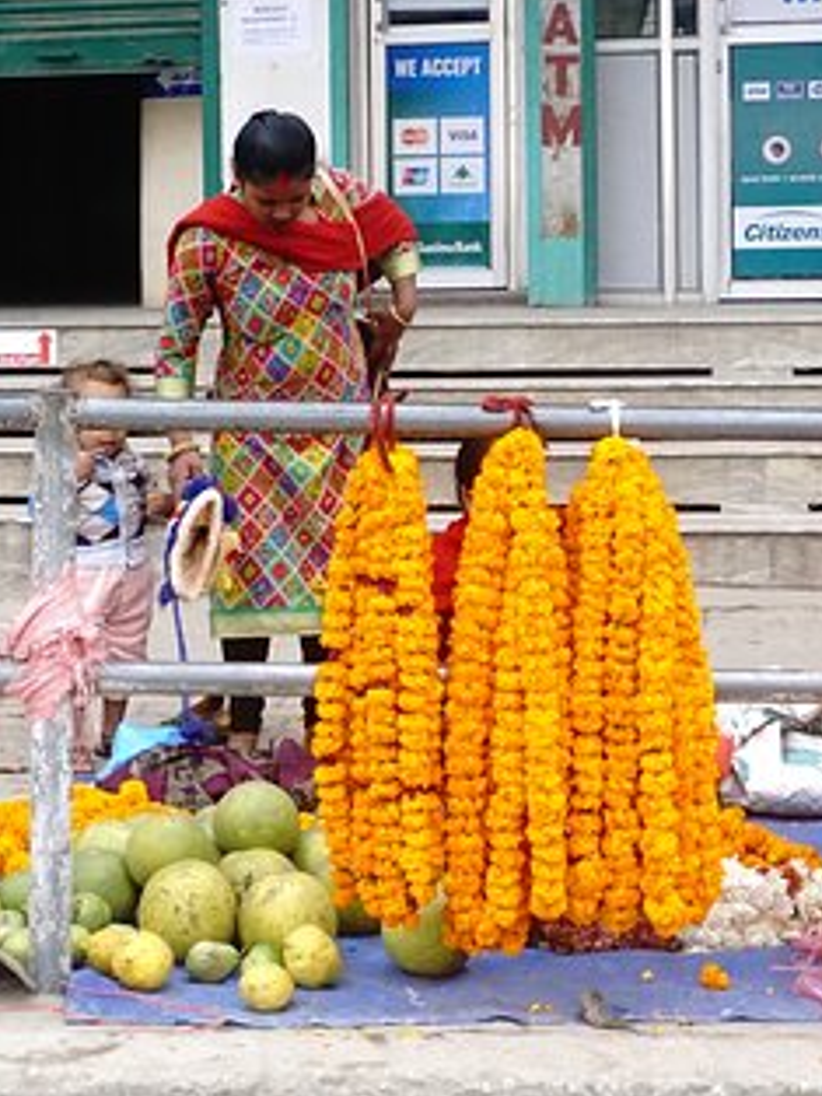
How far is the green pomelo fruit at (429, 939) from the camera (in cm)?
371.1
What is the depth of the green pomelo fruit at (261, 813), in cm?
418.8
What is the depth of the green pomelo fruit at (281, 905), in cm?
378.7
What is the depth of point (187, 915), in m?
3.809
